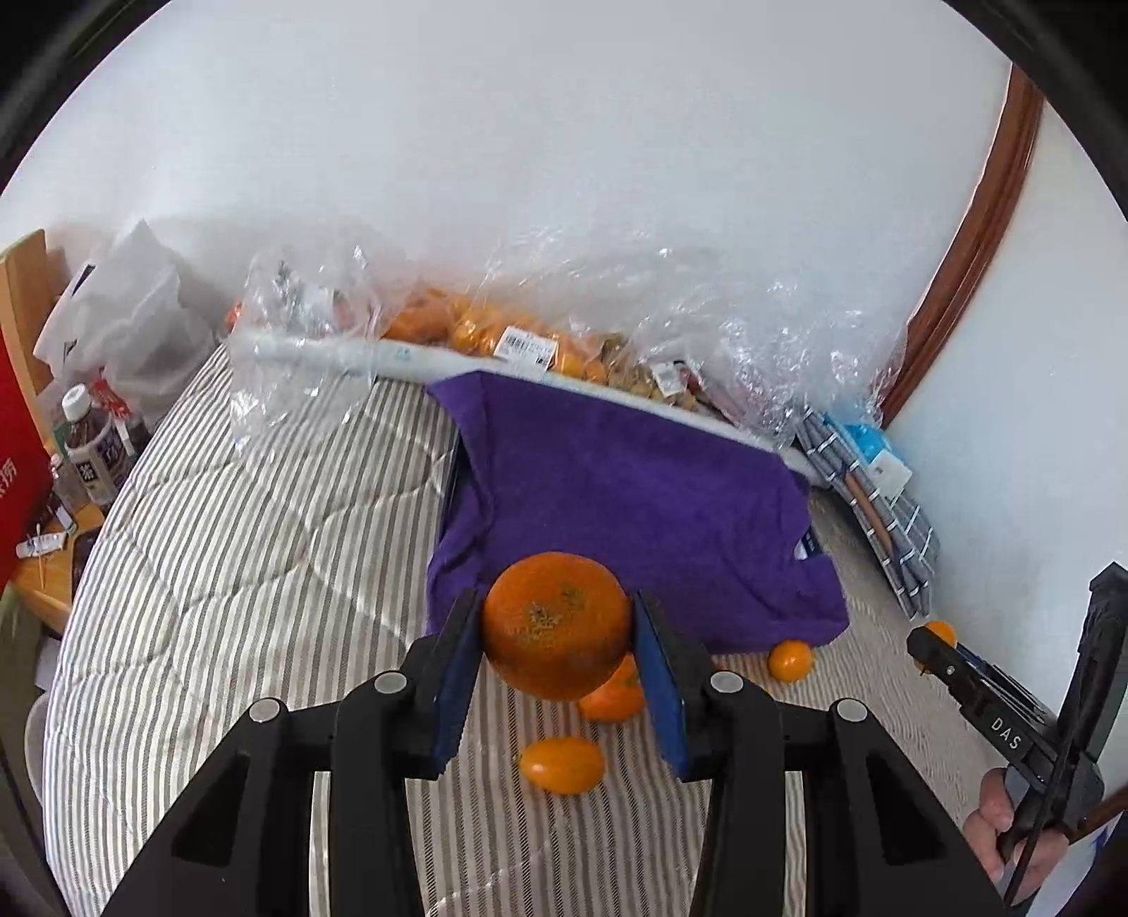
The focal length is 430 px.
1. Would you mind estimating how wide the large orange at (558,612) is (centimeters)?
Approx. 3.9 cm.
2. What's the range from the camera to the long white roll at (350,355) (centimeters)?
Approx. 31.9 cm.
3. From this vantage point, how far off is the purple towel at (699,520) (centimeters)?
Approx. 35.1 cm.
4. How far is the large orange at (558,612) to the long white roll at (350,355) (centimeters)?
Approx. 30.8 cm.
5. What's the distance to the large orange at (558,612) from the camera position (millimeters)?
Approx. 106 mm.
